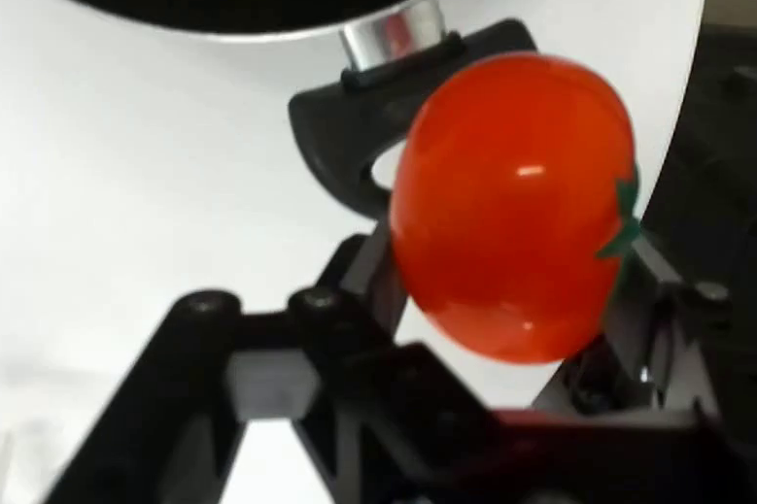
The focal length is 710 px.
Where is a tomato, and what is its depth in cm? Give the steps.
Pixel: (514, 211)
Edge pixels: (474, 353), (548, 56)
Apparent span = sqrt((548 - 474)^2 + (353 - 56)^2) = 306 px
Physical span ≈ 6.3 cm
Distance from the camera = focal length * physical span / apparent span = 710 * 6.3 / 306 = 14.6 cm
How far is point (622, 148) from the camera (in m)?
0.139
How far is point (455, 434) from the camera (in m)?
0.085
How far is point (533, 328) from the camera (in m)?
0.142
